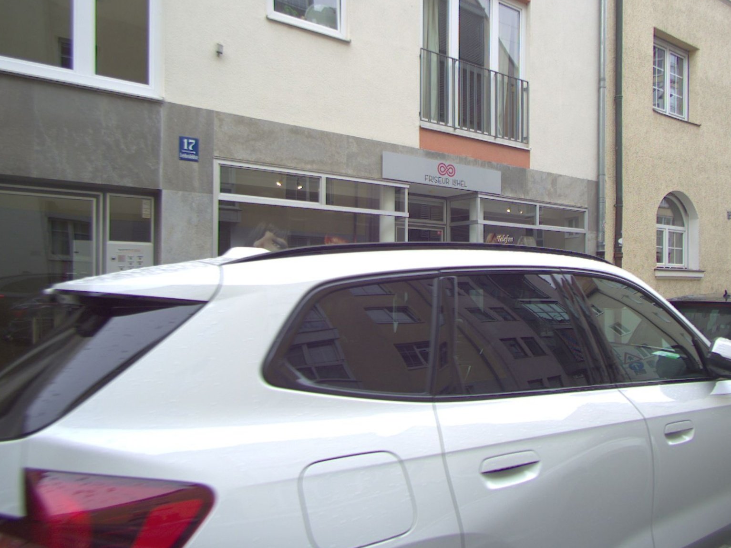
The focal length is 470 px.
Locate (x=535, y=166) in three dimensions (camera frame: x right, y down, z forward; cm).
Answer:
(294, -174, 781)

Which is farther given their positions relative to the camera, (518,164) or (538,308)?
(518,164)

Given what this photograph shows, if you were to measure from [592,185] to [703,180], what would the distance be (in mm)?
4168

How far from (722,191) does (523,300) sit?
12.5 m

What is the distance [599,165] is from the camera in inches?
333

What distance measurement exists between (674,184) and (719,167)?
2201 millimetres

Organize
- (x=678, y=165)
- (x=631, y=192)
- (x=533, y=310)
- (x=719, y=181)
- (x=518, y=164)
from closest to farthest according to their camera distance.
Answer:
1. (x=533, y=310)
2. (x=518, y=164)
3. (x=631, y=192)
4. (x=678, y=165)
5. (x=719, y=181)

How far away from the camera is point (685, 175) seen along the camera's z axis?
1021 cm

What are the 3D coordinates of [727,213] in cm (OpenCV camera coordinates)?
(895, -142, 1119)

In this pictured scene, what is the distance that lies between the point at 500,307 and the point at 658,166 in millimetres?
10174

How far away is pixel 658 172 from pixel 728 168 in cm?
317

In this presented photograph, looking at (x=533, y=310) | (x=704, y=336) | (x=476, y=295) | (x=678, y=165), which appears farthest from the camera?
(x=678, y=165)

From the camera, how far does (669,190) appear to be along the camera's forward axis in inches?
403

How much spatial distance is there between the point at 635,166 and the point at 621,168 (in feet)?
1.64

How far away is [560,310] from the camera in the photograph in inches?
64.5

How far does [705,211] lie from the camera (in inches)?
419

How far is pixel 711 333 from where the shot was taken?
204cm

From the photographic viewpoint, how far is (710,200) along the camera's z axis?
1074 centimetres

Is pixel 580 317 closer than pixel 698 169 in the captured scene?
Yes

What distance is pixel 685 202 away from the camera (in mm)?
10331

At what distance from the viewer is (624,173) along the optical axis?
9.05 metres

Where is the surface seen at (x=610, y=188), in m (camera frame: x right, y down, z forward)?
(4.76, -1.56, 8.82)

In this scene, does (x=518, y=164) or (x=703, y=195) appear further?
(x=703, y=195)
